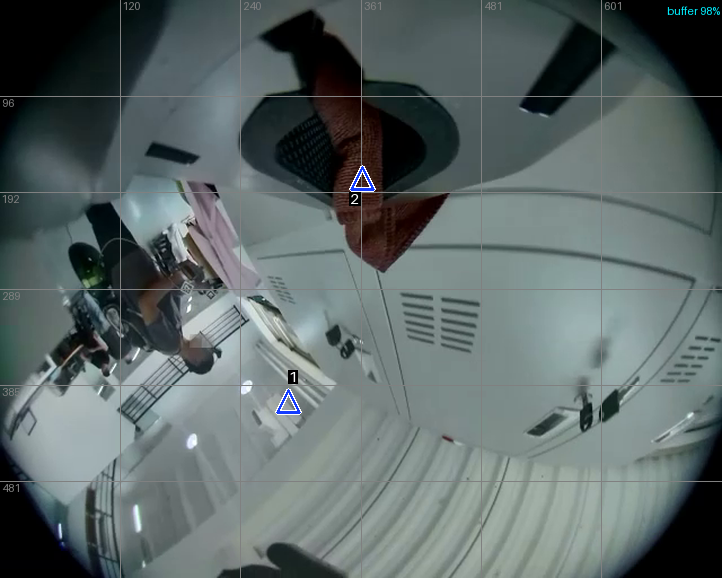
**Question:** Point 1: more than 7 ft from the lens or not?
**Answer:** Yes.

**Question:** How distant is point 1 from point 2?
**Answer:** 16 ft.

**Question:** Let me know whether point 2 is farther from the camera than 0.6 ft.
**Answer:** No.

